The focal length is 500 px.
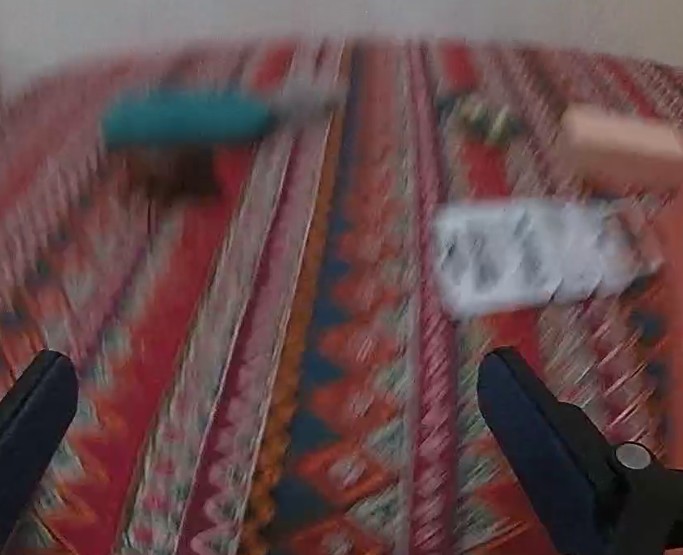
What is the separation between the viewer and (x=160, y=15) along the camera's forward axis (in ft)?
2.092

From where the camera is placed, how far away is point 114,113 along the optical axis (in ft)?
1.412

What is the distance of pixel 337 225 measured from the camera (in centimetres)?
37.2

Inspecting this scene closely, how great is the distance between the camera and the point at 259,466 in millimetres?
249

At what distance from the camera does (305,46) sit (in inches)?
24.26

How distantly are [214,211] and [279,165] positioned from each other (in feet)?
0.247

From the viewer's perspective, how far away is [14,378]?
0.277 meters

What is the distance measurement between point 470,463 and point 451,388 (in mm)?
47

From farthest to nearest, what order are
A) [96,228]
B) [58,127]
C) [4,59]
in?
[4,59] > [58,127] > [96,228]

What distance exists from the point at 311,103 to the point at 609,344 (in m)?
0.366

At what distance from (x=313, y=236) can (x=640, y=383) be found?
250 mm

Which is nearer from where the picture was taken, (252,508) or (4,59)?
(252,508)

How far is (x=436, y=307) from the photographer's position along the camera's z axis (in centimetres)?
31.8

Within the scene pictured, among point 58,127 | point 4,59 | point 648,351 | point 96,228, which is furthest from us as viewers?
point 4,59

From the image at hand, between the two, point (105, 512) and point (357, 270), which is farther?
point (357, 270)

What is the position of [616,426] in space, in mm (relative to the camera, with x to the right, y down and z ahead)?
(160, 90, 251)

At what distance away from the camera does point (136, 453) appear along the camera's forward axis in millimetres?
250

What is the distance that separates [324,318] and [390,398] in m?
0.069

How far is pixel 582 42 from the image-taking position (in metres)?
0.622

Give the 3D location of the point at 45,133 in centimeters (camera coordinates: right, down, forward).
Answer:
(-34.0, -15.9, 48.9)

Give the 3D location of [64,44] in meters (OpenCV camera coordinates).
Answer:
(-0.454, -0.377, 0.672)

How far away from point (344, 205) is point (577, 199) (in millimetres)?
193

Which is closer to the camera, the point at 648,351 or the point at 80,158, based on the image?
the point at 648,351
